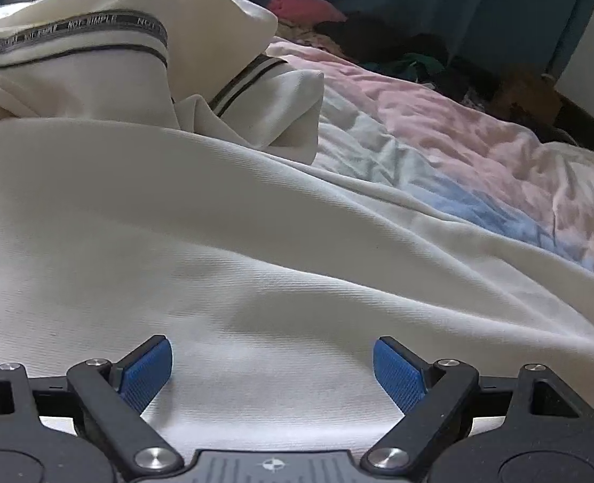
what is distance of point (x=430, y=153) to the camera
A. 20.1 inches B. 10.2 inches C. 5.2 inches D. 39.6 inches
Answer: A. 20.1 inches
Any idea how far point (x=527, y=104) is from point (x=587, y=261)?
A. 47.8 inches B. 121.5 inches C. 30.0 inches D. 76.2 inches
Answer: A. 47.8 inches
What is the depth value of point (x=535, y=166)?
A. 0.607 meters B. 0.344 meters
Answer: A. 0.607 meters
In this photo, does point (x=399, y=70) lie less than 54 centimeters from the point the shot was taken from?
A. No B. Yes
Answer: A. No
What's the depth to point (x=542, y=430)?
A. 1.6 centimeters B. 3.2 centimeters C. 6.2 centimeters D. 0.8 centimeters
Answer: C. 6.2 centimeters
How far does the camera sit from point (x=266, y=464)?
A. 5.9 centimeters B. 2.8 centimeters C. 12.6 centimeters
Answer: A. 5.9 centimeters
